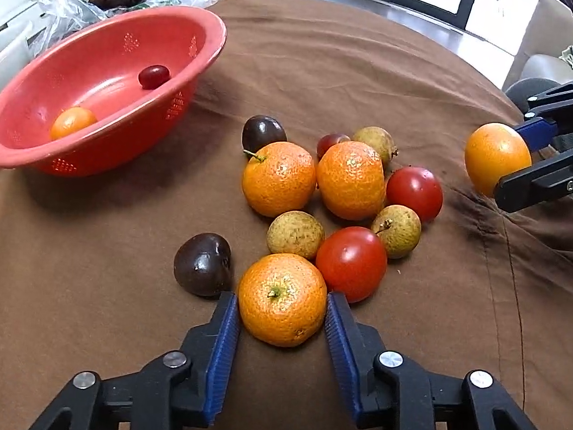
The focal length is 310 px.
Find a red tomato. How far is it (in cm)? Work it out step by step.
Pixel: (351, 263)
Opposite edges: (333, 291), (372, 231)
Size in pixels = √((372 − 333)² + (291 − 231)²) = 72 px
Physical size ≈ 3.1 cm
Distance from the camera = focal length × physical size ÷ size in pixels = 310 × 3.1 ÷ 72 = 13.3 cm
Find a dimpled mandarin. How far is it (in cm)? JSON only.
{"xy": [283, 299], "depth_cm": 11.1}
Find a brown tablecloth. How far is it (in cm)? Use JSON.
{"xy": [390, 53], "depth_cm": 27.3}
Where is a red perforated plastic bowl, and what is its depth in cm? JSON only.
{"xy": [102, 53], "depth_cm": 21.9}
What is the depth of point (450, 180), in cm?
18.1
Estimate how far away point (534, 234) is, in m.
0.16
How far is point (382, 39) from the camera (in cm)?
29.2
